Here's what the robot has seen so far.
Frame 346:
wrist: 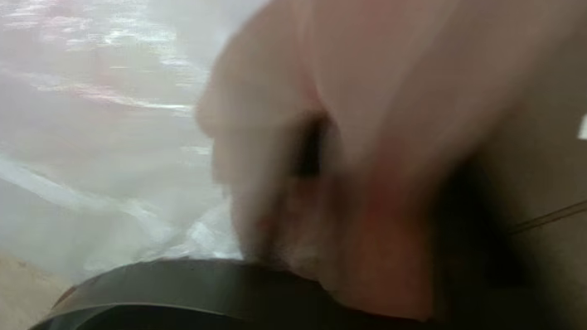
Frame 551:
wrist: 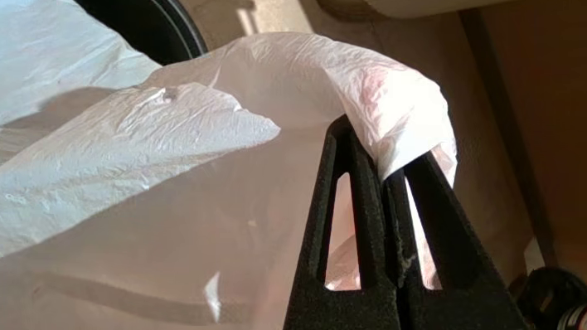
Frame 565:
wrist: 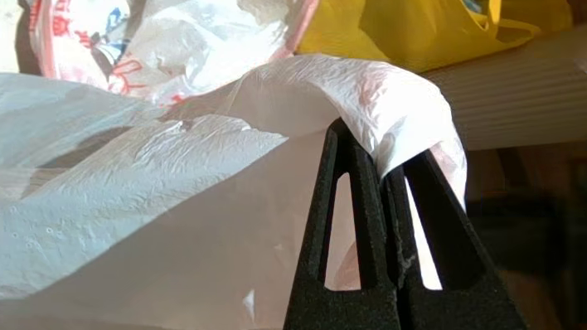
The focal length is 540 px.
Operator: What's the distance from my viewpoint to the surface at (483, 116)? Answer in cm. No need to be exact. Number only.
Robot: 75
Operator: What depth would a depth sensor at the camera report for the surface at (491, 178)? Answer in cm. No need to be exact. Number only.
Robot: 119
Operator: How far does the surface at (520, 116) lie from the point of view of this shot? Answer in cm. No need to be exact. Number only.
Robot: 70
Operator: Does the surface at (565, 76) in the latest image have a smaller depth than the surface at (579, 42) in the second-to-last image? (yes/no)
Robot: yes
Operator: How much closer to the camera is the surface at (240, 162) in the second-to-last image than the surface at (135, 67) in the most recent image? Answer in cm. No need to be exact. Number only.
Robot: 42
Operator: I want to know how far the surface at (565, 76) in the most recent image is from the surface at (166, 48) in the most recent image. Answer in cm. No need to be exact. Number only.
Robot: 46
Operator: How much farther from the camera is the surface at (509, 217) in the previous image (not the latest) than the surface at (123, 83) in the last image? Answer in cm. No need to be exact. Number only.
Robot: 75
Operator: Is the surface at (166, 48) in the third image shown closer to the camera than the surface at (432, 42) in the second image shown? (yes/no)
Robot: yes
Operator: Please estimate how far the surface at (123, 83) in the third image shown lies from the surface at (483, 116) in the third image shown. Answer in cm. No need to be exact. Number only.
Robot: 48
